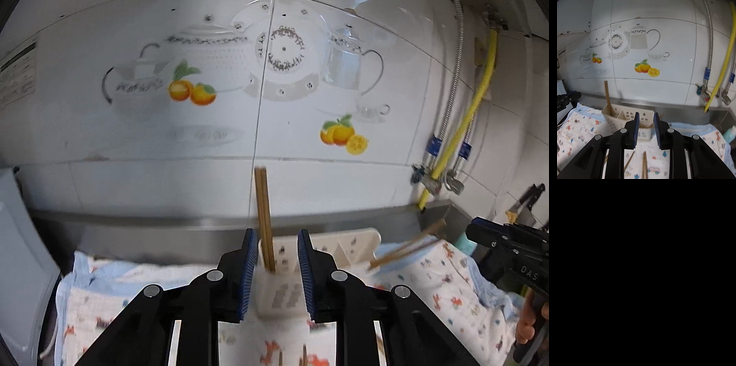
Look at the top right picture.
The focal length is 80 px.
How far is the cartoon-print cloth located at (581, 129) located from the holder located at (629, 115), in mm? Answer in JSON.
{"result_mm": 321}
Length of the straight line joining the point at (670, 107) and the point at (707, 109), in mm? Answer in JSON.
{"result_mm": 201}
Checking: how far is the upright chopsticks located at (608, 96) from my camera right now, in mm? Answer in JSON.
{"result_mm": 316}
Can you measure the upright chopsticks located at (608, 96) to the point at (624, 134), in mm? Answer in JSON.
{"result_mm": 280}
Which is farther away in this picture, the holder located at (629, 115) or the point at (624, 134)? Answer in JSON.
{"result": "holder located at (629, 115)"}
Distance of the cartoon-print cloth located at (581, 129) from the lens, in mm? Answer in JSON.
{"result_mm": 332}
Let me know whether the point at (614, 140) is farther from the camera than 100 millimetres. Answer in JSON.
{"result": false}
